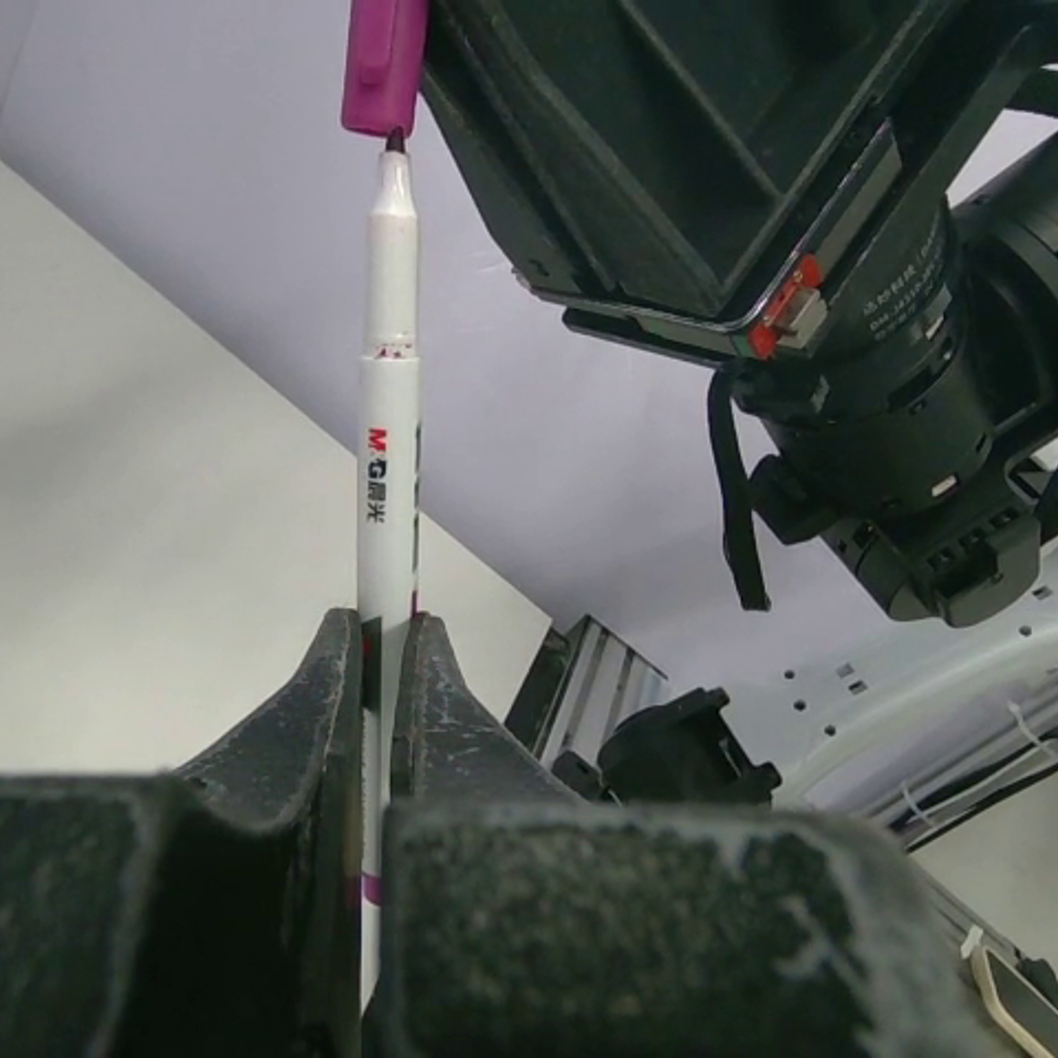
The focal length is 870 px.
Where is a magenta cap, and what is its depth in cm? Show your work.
Location: (380, 71)
Edge pixels: (346, 62), (418, 70)
Span in pixels = sqrt((418 - 346)^2 + (70 - 62)^2) = 72 px
Physical span ≈ 1.0 cm
Depth = focal length * physical span / span in pixels = 870 * 1.0 / 72 = 12.1 cm
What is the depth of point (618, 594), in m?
0.752
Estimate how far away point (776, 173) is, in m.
0.153
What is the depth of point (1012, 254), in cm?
21.2
